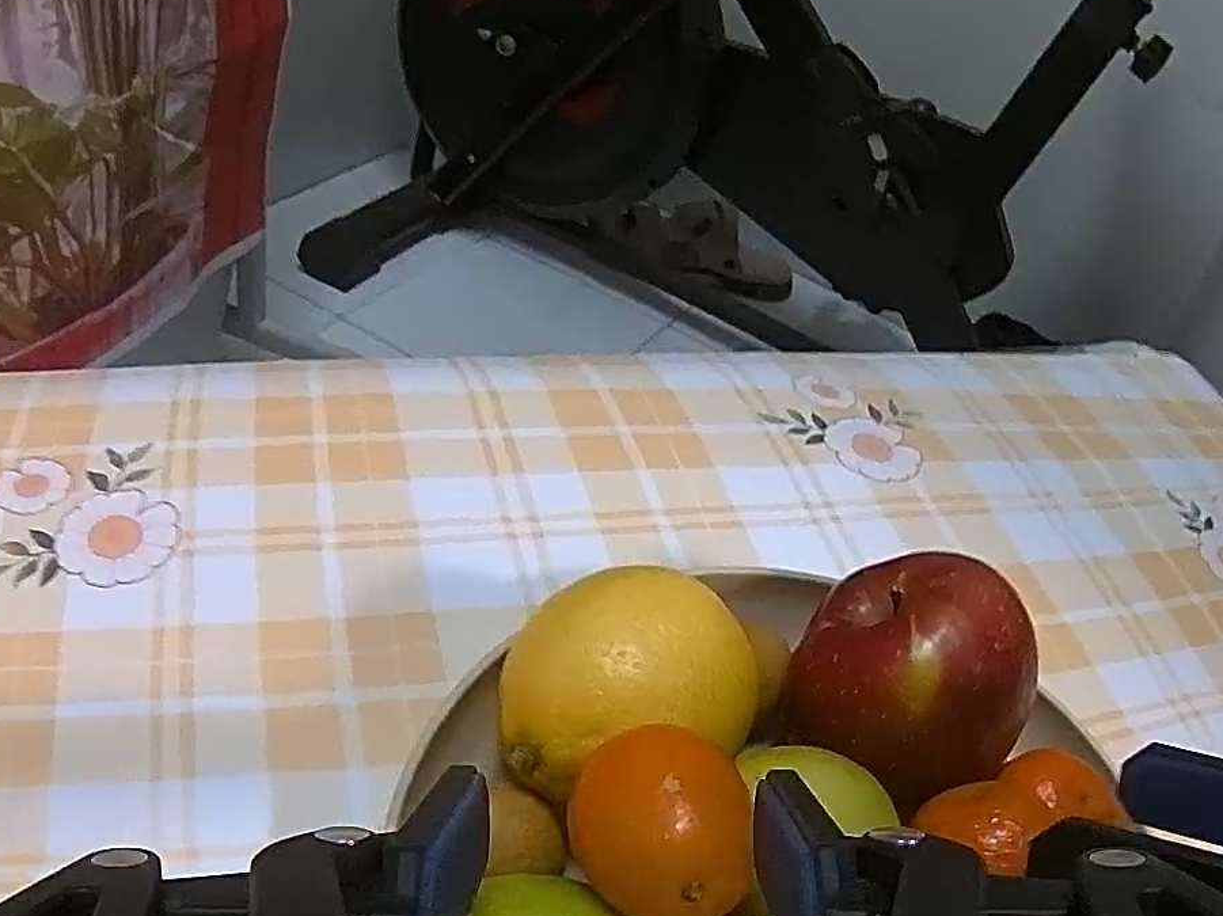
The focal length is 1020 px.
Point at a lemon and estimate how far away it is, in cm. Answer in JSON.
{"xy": [640, 646], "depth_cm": 21.3}
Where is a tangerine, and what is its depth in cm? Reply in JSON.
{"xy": [654, 805], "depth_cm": 17.7}
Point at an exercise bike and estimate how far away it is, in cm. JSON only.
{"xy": [572, 69], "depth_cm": 112.8}
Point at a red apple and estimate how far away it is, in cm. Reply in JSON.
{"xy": [911, 671], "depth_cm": 22.0}
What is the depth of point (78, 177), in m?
0.635
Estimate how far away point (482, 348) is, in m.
1.197
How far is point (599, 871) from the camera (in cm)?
17.9
